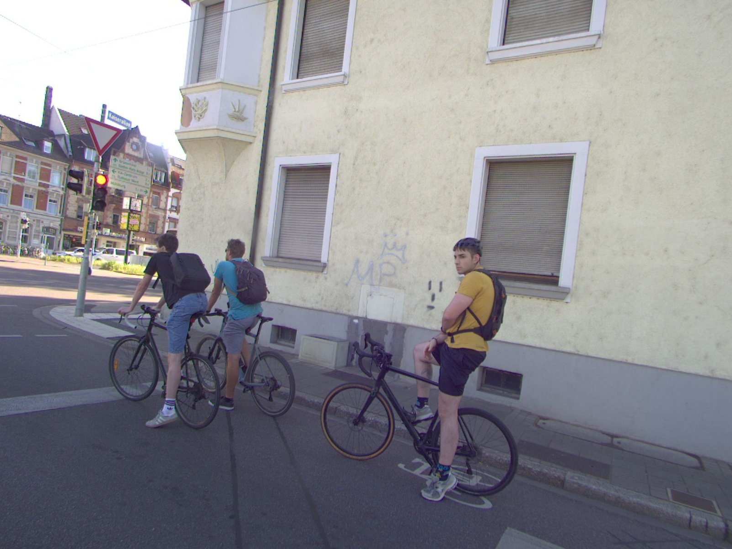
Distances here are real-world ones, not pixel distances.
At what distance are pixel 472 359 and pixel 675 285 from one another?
3.66 meters

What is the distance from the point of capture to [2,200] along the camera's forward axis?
2011 inches

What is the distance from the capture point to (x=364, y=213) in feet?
25.6

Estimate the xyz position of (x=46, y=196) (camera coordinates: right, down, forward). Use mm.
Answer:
(-37392, -8700, 51965)

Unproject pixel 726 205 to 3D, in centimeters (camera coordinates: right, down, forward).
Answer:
(422, -78, 545)

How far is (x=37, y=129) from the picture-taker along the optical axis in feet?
179

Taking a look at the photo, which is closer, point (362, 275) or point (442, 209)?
point (442, 209)

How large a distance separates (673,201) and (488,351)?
3.76m

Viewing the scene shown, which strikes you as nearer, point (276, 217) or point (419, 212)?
point (419, 212)

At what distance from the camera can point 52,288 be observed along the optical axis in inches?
622

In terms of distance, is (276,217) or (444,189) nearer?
(444,189)

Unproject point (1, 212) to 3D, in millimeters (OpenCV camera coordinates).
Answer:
(-39741, -6457, 48205)

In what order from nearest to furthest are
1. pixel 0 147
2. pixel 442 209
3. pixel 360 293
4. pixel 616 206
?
pixel 616 206, pixel 442 209, pixel 360 293, pixel 0 147

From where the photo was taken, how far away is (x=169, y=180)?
66.1 meters

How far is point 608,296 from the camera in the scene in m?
5.93

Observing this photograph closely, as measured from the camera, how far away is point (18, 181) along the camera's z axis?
49463 millimetres

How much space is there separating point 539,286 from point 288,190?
506 cm

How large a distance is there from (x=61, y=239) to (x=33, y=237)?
2.99m

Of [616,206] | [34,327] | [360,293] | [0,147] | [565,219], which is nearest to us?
[616,206]

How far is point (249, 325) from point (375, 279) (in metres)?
3.04

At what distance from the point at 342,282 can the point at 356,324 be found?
77cm

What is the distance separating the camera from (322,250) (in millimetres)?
8336

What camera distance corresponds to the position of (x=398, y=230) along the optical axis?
7491mm
